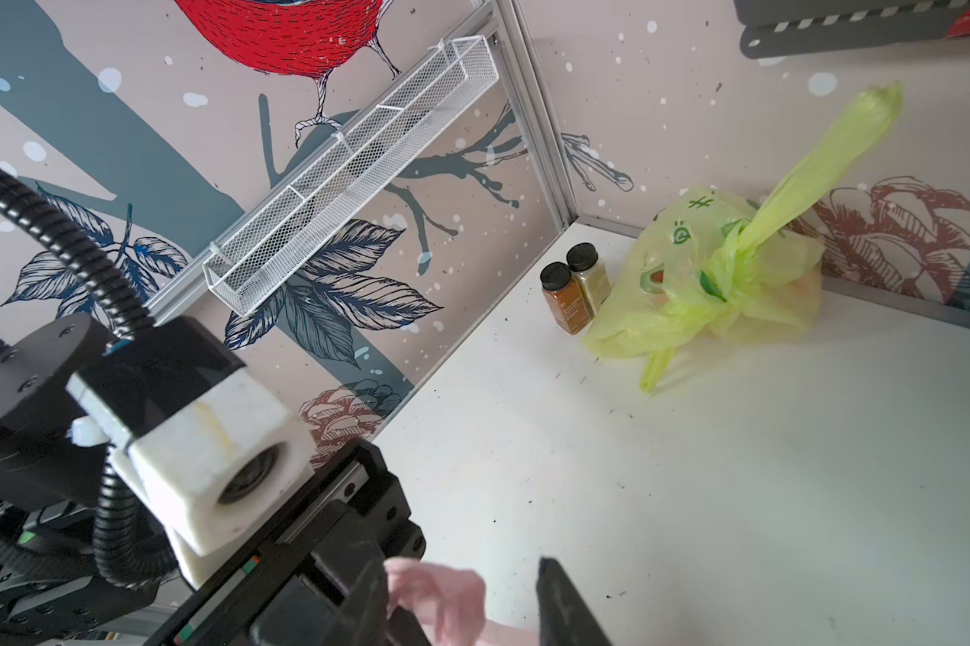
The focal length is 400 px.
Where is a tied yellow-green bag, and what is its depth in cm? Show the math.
Position in the image: (718, 270)
Edges: (731, 194), (807, 329)
Apparent size = sqrt((807 - 731)^2 + (329 - 194)^2) = 155 px
True size: about 13.9 cm
Depth = focal length * true size / apparent size = 400 * 13.9 / 155 = 35.9 cm
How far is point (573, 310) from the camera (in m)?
0.601
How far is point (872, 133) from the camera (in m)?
0.234
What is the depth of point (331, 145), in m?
0.526
